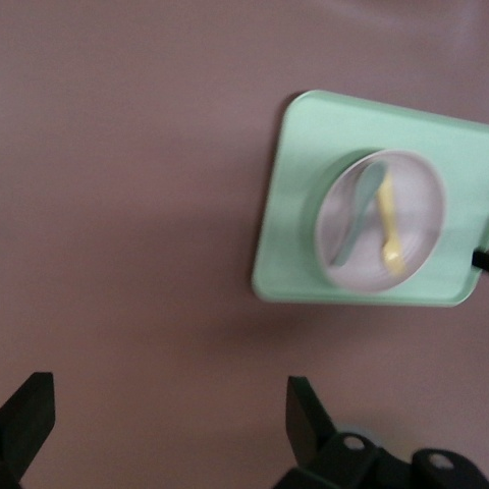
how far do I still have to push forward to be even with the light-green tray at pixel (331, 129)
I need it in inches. 13.2 in.
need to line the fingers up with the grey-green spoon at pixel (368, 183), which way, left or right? Right.
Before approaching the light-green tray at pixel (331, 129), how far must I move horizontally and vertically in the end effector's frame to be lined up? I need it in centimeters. Right: 17.7 cm; up: 18.0 cm.
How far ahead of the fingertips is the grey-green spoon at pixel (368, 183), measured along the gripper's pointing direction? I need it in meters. 0.348 m.
